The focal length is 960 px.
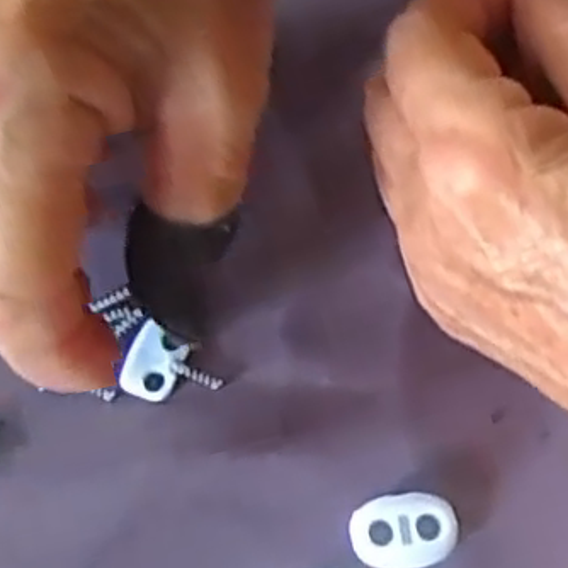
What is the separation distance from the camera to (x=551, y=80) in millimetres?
202

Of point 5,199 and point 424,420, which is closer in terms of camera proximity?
point 5,199

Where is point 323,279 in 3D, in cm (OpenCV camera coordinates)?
(1.0, -0.1, 23.7)

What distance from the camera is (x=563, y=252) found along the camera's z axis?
0.564 feet

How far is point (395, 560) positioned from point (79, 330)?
0.085 m

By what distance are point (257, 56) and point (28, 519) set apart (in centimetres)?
11.2

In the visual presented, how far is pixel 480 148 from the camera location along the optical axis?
0.176m

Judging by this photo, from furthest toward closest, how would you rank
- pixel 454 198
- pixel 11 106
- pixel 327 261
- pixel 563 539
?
1. pixel 327 261
2. pixel 563 539
3. pixel 454 198
4. pixel 11 106

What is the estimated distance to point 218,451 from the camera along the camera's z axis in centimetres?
21.8

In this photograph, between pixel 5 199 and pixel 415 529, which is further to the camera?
pixel 415 529

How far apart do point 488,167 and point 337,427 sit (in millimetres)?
75

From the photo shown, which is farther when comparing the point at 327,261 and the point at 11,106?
the point at 327,261

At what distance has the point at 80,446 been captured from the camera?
221 mm

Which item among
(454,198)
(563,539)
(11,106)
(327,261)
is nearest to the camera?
(11,106)

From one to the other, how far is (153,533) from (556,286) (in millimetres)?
102

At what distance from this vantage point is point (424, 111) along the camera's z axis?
18.8 centimetres

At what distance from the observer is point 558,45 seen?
20.1 cm

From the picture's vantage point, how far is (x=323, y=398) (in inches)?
8.80

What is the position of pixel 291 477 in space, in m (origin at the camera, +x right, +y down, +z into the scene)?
(0.002, 0.042, 0.217)

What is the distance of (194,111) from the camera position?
0.181 m

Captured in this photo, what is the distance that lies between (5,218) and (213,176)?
43 millimetres

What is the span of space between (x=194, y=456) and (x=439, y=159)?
0.286ft

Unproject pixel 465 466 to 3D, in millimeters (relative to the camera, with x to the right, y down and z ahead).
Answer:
(41, 41, 220)
